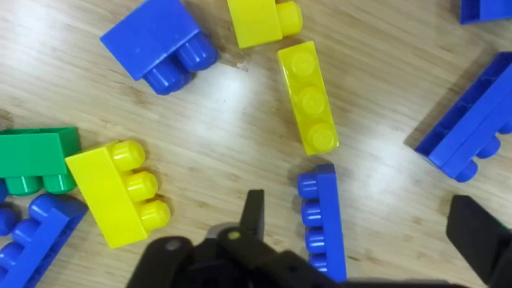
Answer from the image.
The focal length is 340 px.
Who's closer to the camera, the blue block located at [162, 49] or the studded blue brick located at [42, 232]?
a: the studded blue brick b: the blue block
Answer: b
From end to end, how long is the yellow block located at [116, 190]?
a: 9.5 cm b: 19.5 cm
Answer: a
